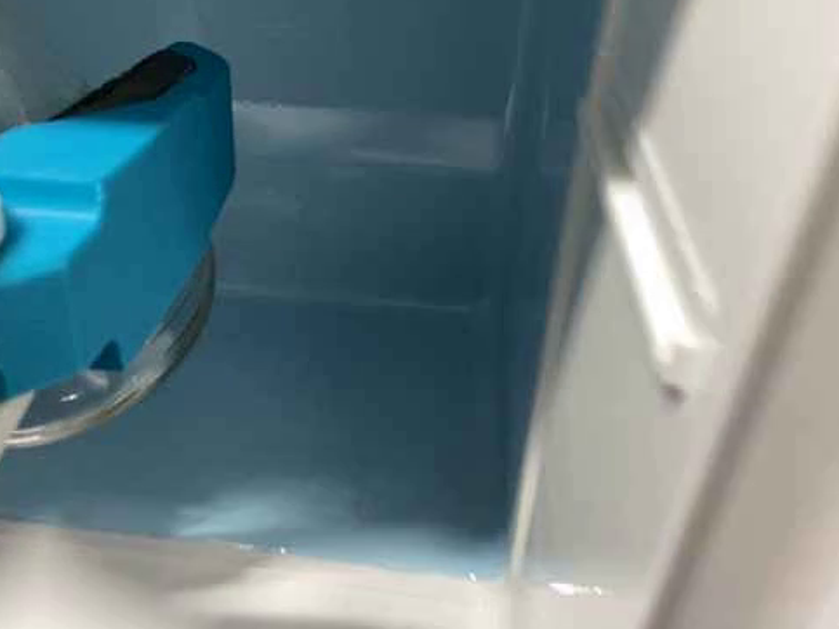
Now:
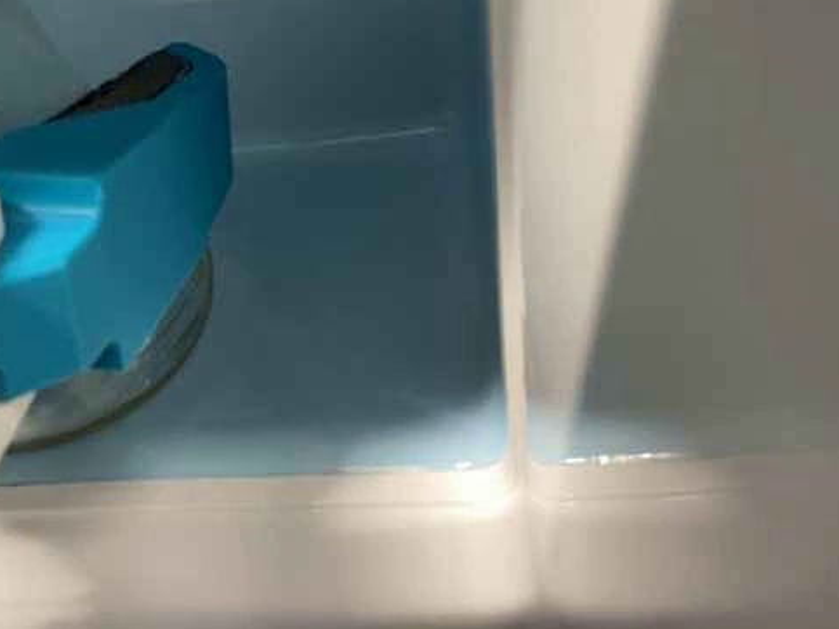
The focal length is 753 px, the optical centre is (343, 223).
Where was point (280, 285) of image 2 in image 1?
[350, 422]
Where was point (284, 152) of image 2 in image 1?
[355, 309]
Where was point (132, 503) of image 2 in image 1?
[239, 572]
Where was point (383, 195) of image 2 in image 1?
[430, 361]
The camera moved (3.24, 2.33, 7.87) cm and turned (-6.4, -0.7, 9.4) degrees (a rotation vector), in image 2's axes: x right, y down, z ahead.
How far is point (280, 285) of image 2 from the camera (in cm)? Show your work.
Match in image 1: (350, 422)
Lens distortion: small
Corrected for the turn = (350, 422) rotated by (6.4, 0.7, -9.4) degrees = (384, 330)
Parallax in x = 384 - 280 = 104 px
Pixels from centre = 384 - 343 = 41 px
Depth = (focal length * move right - pixels from centre * move ahead) / parallax = (753 * 3.24 - 41 * 7.87) / 104 = (2439.72 - 322.67) / 104 = 2117.05 / 104 = 20.4 cm
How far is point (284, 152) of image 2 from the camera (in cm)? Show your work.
Match in image 1: (355, 309)
Lens distortion: small
Corrected for the turn = (355, 309) rotated by (6.4, 0.7, -9.4) degrees = (371, 221)
Parallax in x = 371 - 284 = 87 px
Pixels from centre = 371 - 343 = 28 px
Depth = (focal length * move right - pixels from centre * move ahead) / parallax = (753 * 3.24 - 28 * 7.87) / 87 = (2439.72 - 220.36) / 87 = 2219.36 / 87 = 25.5 cm
